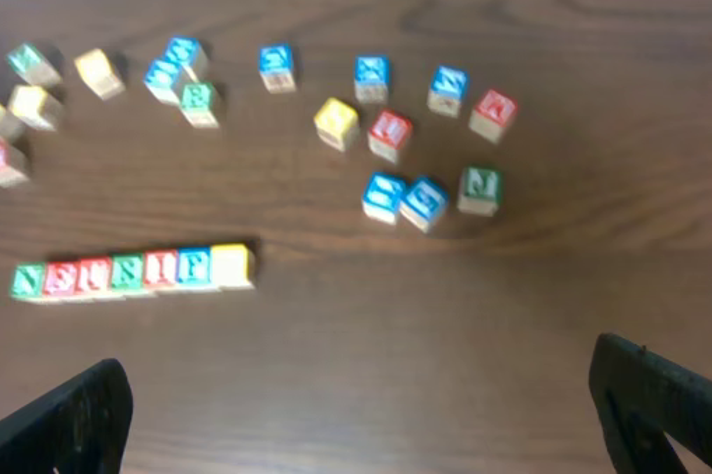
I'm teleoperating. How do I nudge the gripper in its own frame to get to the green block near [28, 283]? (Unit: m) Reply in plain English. Shift 0.280 meters left, 0.143 meters down and 0.263 meters forward.
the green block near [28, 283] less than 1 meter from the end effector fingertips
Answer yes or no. Yes
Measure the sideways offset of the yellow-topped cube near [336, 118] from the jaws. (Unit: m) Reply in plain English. I'd say 0.011 meters left.
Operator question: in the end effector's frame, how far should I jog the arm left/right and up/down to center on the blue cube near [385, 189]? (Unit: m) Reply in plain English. The sideways and vertical offset from the gripper's axis to the blue cube near [385, 189] is 0.033 meters right and 0.069 meters down.
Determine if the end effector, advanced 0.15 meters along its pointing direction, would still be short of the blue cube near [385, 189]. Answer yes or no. Yes
